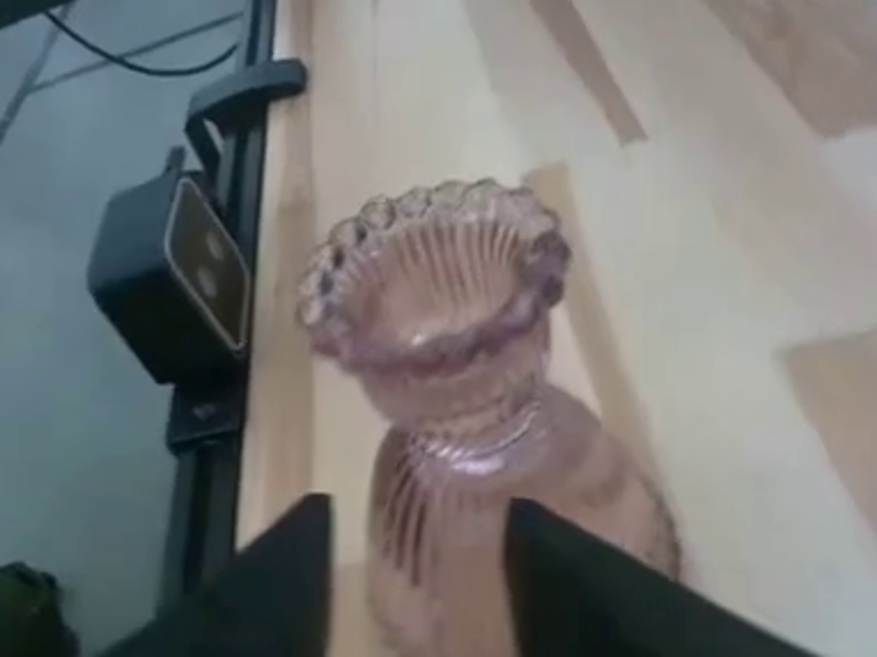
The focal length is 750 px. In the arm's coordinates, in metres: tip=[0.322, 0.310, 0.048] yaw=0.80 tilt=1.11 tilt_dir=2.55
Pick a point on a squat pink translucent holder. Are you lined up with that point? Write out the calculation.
Squat pink translucent holder: pixel (476, 442)
Where the gripper would land, going straight down: (483, 639)
Gap right in the image ≈ 0.009 m
Gap up in the image ≈ 0.012 m
Image right, in the arm's axes = (cos(yaw), sin(yaw)) = (cos(0.80), sin(0.80)) = (0.697, 0.717)
Image up, in the arm's axes = (-sin(yaw), cos(yaw)) = (-0.717, 0.697)
Move = gap right × image right + gap up × image up = 0.009 × (0.697, 0.717) + 0.012 × (-0.717, 0.697) = (-0.002, 0.015) m
Goal = tip + move = (0.322, 0.310) + (-0.002, 0.015) = (0.320, 0.325) m
Distance to move = √((-0.002)² + 0.015²) = 0.015 m
Lined up (within 0.02 m)? 0.015 < 0.02, so yes
